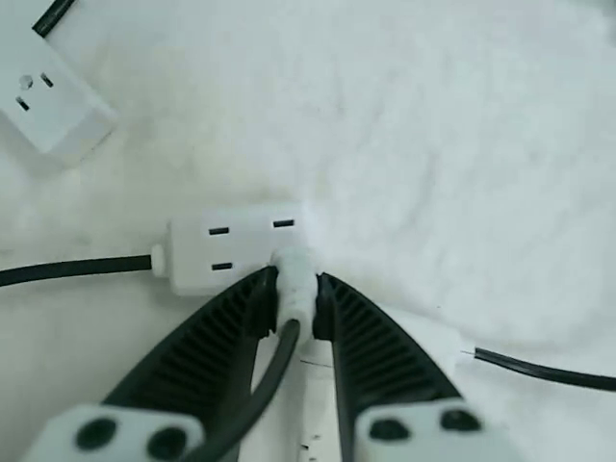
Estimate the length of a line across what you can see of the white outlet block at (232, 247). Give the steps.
True span ~ 5.7 cm
Endpoints: (151, 264), (302, 233)
Span in pixels = sqrt((302 - 151)**2 + (264 - 233)**2) = 154 px
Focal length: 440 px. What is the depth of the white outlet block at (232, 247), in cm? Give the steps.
Distance from the camera = focal length * true span / span in pixels = 440 * 5.7 / 154 = 16.3 cm
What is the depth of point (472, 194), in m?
0.165
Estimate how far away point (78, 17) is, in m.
0.184
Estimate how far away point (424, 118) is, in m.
0.171
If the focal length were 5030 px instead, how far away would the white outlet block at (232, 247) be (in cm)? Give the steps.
Distance from the camera = focal length * true span / span in pixels = 5030 * 5.7 / 154 = 186.2 cm
